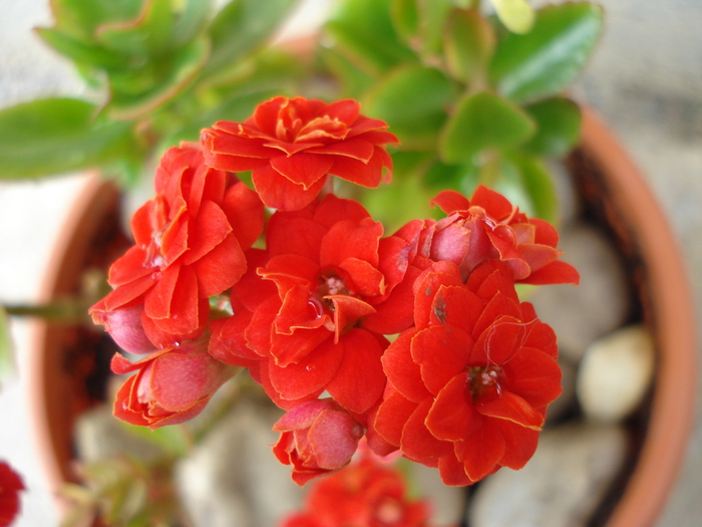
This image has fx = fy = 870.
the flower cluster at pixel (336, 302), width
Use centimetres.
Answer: 5
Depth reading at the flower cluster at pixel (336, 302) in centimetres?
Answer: 10
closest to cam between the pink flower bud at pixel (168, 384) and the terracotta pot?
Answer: pink flower bud
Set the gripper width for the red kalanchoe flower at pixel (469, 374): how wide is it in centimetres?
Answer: 2
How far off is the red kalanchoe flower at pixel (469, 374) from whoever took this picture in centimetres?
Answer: 10
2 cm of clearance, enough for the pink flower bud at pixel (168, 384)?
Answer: yep
